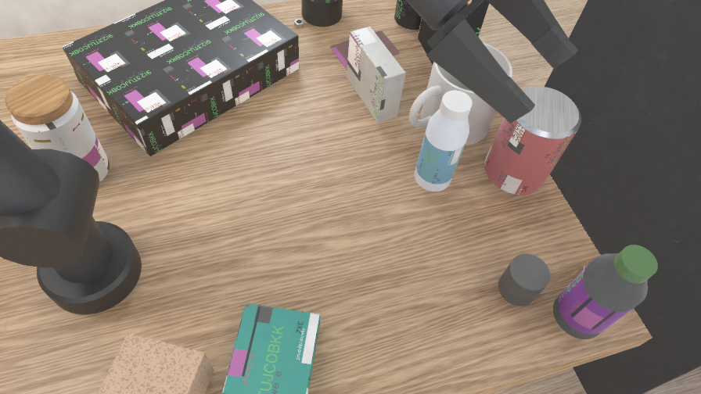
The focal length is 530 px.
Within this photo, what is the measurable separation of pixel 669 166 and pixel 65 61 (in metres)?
0.957

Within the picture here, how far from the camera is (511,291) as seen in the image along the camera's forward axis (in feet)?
1.734

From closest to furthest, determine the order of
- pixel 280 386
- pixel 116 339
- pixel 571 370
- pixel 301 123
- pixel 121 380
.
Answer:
1. pixel 121 380
2. pixel 280 386
3. pixel 116 339
4. pixel 301 123
5. pixel 571 370

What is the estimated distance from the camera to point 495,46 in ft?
6.563

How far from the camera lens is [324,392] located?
483mm

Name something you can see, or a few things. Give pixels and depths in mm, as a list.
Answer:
- jar (55, 119): 498 mm
- can (532, 142): 544 mm
- box (182, 65): 627 mm
- cylinder (523, 280): 515 mm

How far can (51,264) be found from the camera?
434mm

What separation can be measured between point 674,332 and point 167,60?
980 millimetres

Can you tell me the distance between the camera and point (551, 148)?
0.547 meters

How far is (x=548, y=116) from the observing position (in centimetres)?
54.5

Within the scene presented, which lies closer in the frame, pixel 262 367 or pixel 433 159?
pixel 262 367

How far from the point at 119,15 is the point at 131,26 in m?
0.294

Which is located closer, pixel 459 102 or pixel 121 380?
pixel 121 380

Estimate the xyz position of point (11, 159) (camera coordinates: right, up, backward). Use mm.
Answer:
(-235, 26, -365)

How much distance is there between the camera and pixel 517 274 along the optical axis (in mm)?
518

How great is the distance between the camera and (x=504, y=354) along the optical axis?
0.513 meters

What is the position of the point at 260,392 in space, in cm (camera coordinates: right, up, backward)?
(-7.8, -16.8, -45.4)

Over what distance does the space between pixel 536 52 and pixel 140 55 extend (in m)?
1.707
